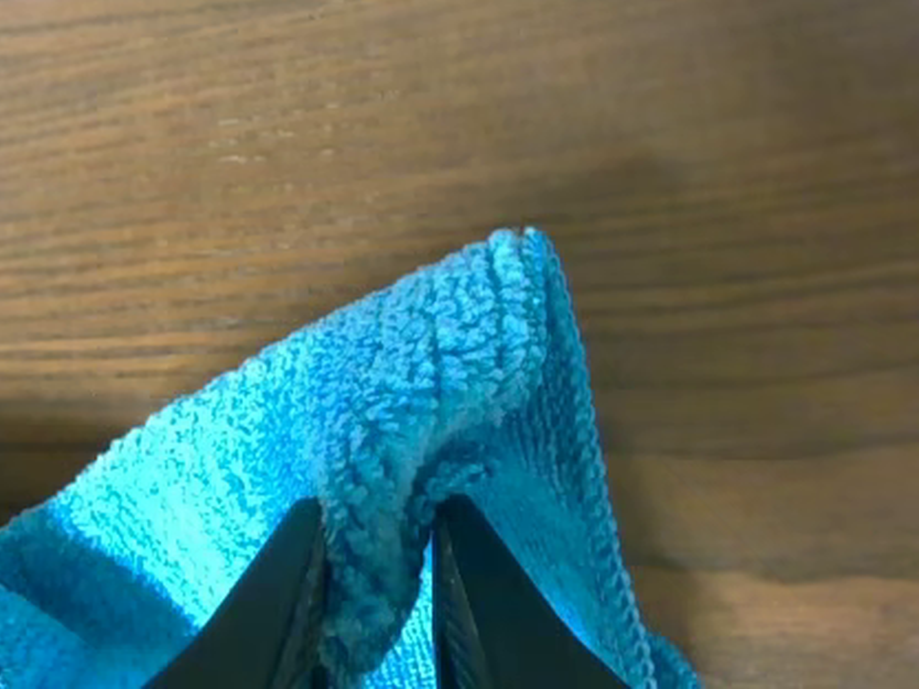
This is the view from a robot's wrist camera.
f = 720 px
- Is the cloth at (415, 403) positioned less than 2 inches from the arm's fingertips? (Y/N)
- Y
